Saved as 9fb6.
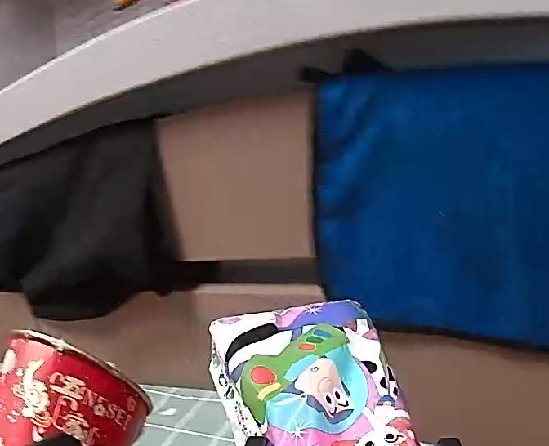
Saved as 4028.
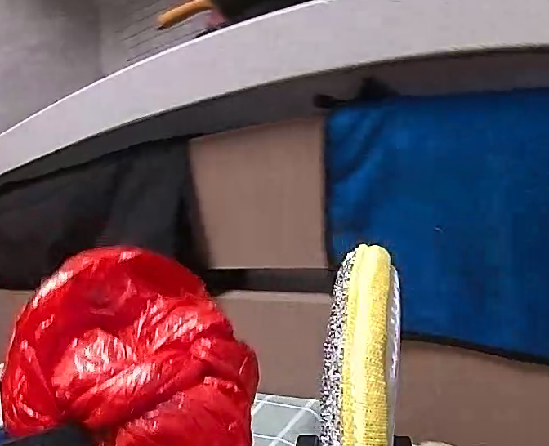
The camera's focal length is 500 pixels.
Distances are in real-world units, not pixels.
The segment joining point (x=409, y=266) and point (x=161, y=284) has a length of 221 millimetres.
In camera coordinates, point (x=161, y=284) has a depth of 206 millimetres.
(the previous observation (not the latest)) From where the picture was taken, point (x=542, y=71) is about 264 millimetres away.
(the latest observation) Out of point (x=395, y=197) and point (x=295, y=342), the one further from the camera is point (x=295, y=342).
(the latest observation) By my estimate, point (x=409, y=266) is 369 millimetres from the camera.
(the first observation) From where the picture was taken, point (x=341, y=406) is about 115 millimetres away.
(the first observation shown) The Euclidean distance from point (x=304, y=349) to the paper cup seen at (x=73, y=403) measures 98 millimetres.
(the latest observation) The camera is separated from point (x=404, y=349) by 400 millimetres.
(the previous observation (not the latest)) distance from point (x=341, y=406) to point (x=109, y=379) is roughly 106 millimetres
